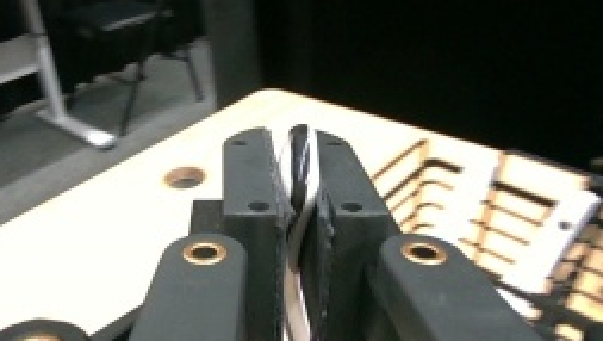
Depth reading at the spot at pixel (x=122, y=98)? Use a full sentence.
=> The estimated depth of the spot at pixel (x=122, y=98) from the camera is 2.29 metres.
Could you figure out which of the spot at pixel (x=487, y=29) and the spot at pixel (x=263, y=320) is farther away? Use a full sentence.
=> Depth comparison of the spot at pixel (x=487, y=29) and the spot at pixel (x=263, y=320): the farther is the spot at pixel (x=487, y=29).
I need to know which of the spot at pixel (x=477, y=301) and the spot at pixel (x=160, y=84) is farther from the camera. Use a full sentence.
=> From the camera's viewpoint, the farther of the spot at pixel (x=477, y=301) and the spot at pixel (x=160, y=84) is the spot at pixel (x=160, y=84).
